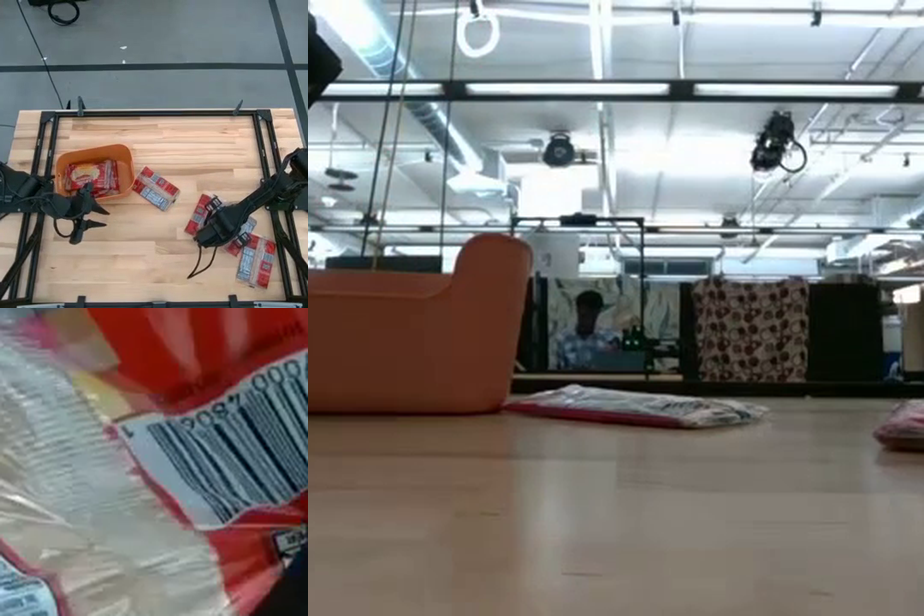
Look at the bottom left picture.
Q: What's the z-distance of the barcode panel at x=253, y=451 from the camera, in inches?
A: 3.5
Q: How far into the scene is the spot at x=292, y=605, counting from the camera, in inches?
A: 2.8
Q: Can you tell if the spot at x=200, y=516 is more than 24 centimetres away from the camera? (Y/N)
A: N
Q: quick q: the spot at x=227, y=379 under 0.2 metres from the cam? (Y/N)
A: Y
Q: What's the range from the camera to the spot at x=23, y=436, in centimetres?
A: 9.7
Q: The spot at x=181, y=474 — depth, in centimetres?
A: 9.6
